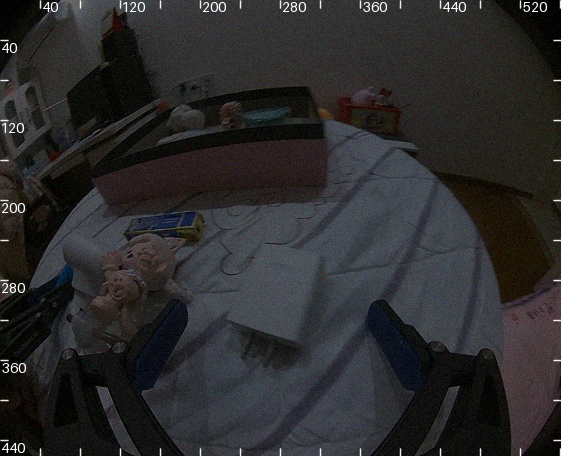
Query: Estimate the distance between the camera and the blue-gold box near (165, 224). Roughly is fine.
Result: 16cm
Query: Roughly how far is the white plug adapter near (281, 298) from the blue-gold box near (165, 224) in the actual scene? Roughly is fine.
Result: 12cm
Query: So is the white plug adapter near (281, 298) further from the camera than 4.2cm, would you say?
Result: Yep
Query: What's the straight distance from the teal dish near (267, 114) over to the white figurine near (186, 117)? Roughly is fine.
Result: 16cm
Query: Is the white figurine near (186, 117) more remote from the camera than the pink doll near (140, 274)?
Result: Yep
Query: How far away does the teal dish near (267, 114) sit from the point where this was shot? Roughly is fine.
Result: 25cm
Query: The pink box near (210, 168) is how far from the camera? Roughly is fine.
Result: 19cm
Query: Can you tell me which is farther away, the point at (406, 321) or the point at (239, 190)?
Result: The point at (239, 190)
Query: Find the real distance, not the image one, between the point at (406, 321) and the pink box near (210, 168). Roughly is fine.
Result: 20cm
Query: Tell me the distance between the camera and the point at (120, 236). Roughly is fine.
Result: 18cm
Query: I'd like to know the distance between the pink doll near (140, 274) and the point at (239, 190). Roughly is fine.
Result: 13cm
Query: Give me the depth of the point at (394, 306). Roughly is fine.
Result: 11cm
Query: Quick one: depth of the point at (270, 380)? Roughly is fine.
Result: 9cm
